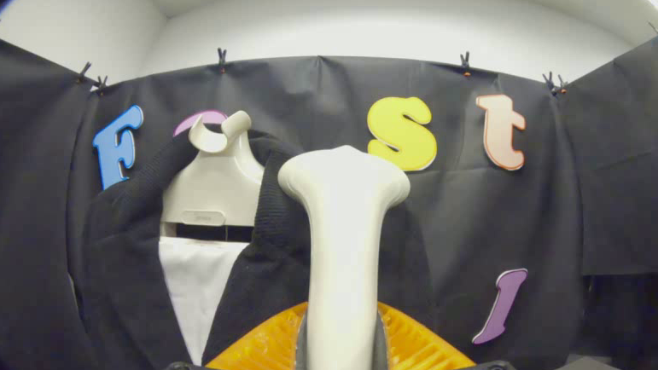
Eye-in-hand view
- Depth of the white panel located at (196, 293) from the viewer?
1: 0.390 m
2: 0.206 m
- 2: 0.206 m
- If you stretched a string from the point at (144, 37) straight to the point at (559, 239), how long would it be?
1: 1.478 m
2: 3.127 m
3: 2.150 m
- 3: 2.150 m
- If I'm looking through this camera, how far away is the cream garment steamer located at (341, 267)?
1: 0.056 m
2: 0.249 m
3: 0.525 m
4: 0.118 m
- 4: 0.118 m
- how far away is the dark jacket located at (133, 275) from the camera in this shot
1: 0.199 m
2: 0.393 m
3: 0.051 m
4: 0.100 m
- 1: 0.199 m
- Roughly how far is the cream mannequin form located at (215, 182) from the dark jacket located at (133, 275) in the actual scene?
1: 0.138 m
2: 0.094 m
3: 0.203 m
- 1: 0.138 m
